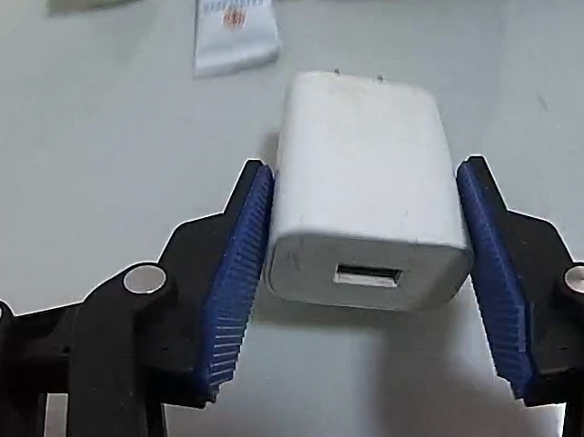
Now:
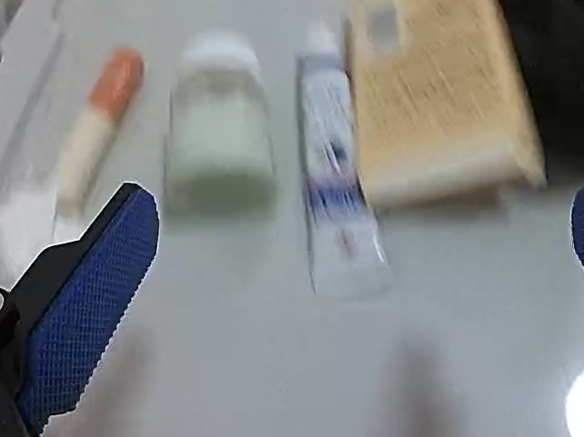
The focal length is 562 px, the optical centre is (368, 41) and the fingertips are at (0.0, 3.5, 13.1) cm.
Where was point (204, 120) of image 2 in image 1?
out of view
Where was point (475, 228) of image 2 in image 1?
[389, 4]
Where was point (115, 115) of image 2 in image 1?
out of view
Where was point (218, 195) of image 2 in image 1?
out of view
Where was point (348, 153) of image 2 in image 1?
out of view
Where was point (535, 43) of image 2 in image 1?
out of view
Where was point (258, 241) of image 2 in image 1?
[141, 23]
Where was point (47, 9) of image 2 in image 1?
out of view
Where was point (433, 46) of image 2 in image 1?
out of view
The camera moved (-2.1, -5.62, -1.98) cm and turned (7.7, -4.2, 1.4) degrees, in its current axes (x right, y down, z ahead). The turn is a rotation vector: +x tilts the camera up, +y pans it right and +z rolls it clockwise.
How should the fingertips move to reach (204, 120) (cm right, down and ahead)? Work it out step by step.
Same point in image 1: out of view, so can't triangulate
Depth by eye ≈ 19.9 cm
Right of the camera ≈ -6.0 cm
Down from the camera ≈ 2.9 cm
From the fingertips = (right, down, depth) - fingertips = (-6.0, 2.9, 19.9) - (0.0, 3.5, 13.1) = (-6.0, -0.6, 6.8) cm
Between the fingers? no
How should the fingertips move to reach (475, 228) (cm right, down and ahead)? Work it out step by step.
Same point in image 1: (389, 4)
Lens distortion: small
Without the rotation = (389, 4) rotated by (-7.7, 4.2, -1.4) degrees = (431, 79)
Disparity in y = 79 - 228 = -149 px
Pixels from centre = 79 - 41 = 38 px
Depth = (focal length * move down - pixels from centre * move ahead) / disparity = (562 * (-5.62) - 38 * (-1.98)) / (-149) = (-3158.44 - (-75.24)) / (-149) = -3083.2 / (-149) = 20.7 cm
Right of the camera ≈ 4.1 cm
Down from the camera ≈ 7.3 cm
From the fingertips = (right, down, depth) - fingertips = (4.1, 7.3, 20.7) - (0.0, 3.5, 13.1) = (4.1, 3.8, 7.6) cm
Between the fingers? no
